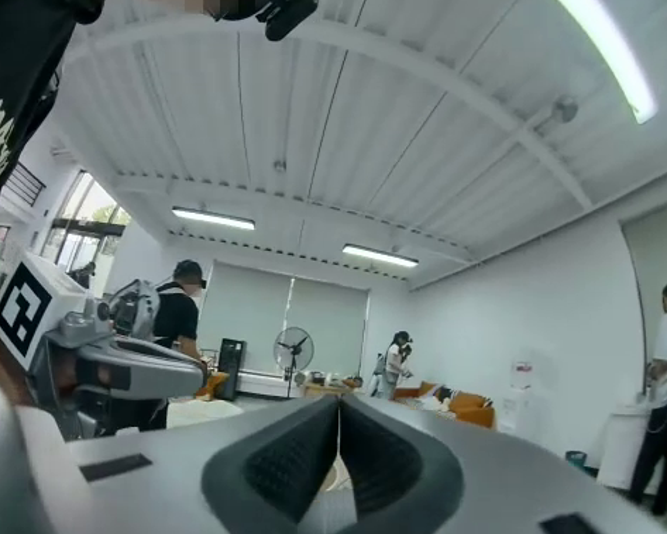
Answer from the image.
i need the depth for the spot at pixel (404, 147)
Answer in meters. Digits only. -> 1.734
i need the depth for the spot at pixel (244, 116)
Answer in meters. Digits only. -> 1.607
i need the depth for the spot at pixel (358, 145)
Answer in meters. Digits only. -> 1.817
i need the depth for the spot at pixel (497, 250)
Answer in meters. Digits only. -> 2.559
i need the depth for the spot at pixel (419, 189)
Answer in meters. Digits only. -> 2.191
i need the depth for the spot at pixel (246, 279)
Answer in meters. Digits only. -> 4.301
